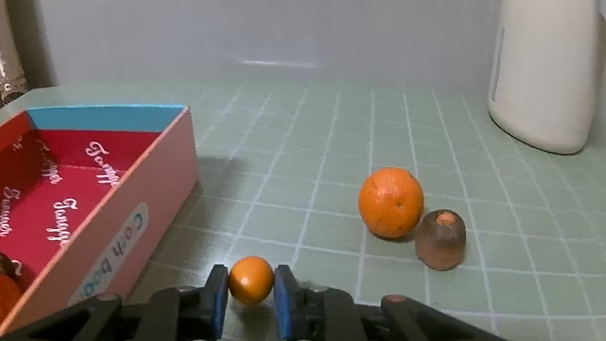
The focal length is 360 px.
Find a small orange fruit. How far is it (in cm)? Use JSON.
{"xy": [392, 194], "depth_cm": 18.4}
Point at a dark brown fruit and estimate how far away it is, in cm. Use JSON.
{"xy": [440, 236], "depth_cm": 16.9}
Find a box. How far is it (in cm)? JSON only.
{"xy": [76, 192], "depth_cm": 26.1}
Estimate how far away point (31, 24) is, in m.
0.55
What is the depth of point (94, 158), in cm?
28.3
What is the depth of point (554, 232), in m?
0.18
